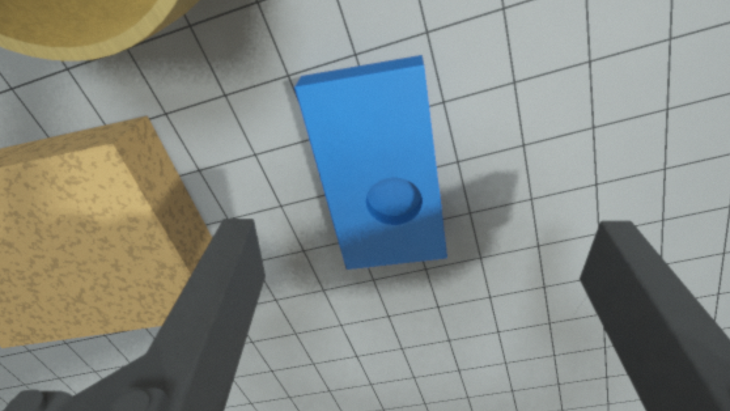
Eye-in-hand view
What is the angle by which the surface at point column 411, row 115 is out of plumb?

90°

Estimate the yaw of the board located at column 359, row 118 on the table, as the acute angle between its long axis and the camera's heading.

16°

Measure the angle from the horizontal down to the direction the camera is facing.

56°

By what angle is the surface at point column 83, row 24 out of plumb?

4°

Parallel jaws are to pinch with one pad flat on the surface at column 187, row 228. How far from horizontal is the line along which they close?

0°

